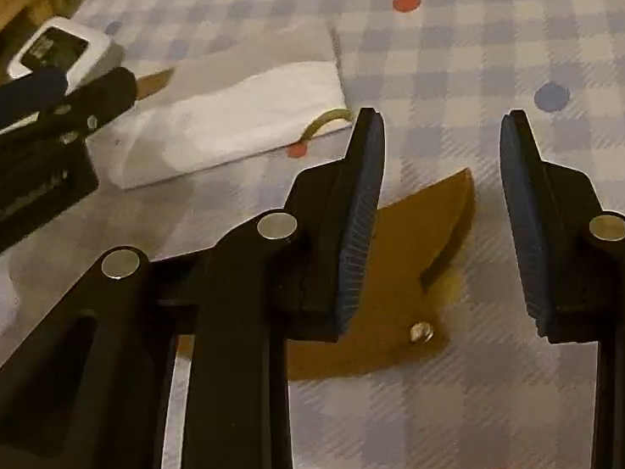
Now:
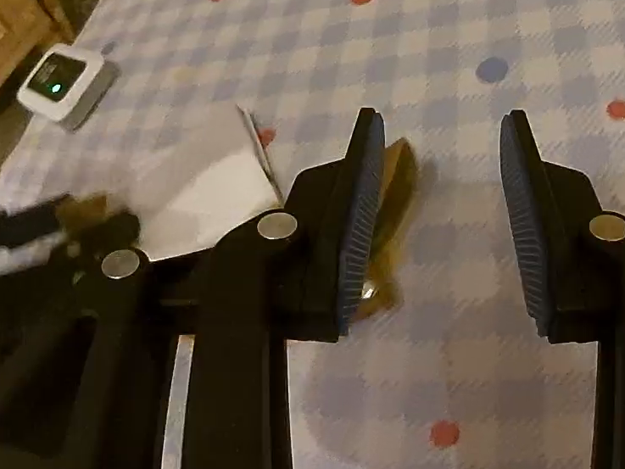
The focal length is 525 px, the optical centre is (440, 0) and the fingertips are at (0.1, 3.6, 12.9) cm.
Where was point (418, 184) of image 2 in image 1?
[476, 218]
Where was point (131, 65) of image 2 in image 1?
[138, 50]
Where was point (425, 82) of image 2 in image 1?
[479, 104]
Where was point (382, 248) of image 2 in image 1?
[432, 284]
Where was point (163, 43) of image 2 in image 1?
[176, 29]
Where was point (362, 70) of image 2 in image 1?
[408, 84]
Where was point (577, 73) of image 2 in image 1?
out of view
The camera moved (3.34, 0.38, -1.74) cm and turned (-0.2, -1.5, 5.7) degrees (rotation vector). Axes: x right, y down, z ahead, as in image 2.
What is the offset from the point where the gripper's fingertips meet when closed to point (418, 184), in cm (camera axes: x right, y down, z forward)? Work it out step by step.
Match in image 1: (476, 218)
Lens distortion: noticeable, but triangulation still works here
With the camera's turn undone = (476, 218) rotated by (0.2, 1.5, -5.7) degrees = (511, 211)
Disparity in x = 511 - 418 = 93 px
Pixels from centre = 511 - 440 = 71 px
Depth = (focal length * move right - pixels from centre * move ahead) / disparity = (525 * 3.34 - 71 * (-1.74)) / 93 = (1753.5 - (-123.54)) / 93 = 1877.04 / 93 = 20.2 cm
Right of the camera ≈ -0.9 cm
Down from the camera ≈ 7.3 cm
From the fingertips = (right, down, depth) - fingertips = (-0.9, 7.3, 20.2) - (0.1, 3.6, 12.9) = (-1.0, 3.7, 7.3) cm
Between the fingers? no
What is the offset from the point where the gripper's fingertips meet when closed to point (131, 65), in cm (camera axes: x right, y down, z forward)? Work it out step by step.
Match in image 1: (138, 50)
Lens distortion: too large to triangulate
Depth by eye ≈ 30.1 cm
Right of the camera ≈ -20.4 cm
Down from the camera ≈ 4.3 cm
From the fingertips = (right, down, depth) - fingertips = (-20.4, 4.3, 30.1) - (0.1, 3.6, 12.9) = (-20.5, 0.7, 17.2) cm
Between the fingers? no
